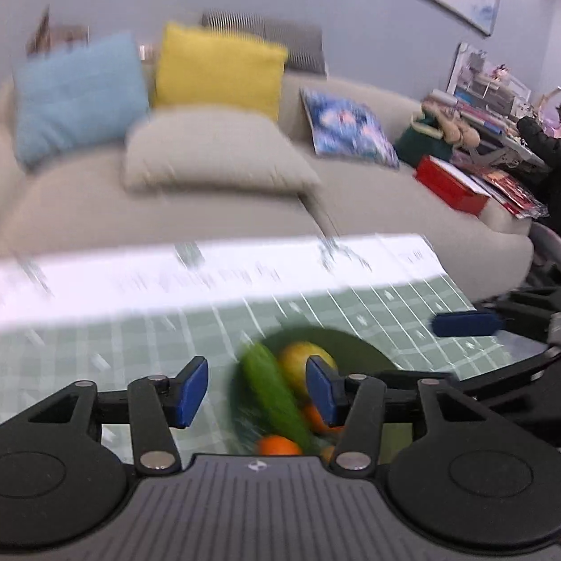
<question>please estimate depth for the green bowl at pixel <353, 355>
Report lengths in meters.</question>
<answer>0.367m</answer>
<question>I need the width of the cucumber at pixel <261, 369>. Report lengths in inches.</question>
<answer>1.3in</answer>
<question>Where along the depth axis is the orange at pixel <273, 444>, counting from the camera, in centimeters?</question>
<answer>27.1cm</answer>
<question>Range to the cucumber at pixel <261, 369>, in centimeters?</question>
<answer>30.7cm</answer>
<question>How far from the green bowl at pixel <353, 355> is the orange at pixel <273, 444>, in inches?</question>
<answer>5.8in</answer>
